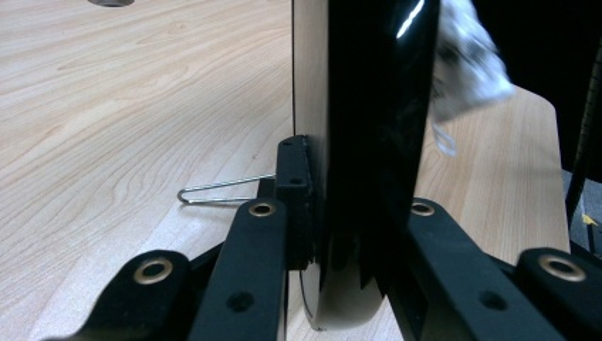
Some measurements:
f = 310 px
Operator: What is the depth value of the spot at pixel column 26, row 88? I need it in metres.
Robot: 0.233 m.
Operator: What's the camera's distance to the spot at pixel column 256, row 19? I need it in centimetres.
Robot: I'd estimate 39.5 cm.
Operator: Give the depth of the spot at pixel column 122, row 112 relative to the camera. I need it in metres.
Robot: It's about 0.235 m away.
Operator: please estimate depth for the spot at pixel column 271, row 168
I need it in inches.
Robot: Close to 8.9 in.
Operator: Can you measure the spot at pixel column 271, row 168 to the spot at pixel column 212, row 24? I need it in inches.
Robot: About 9.2 in, straight-line.
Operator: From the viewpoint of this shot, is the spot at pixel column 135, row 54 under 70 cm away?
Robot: Yes.
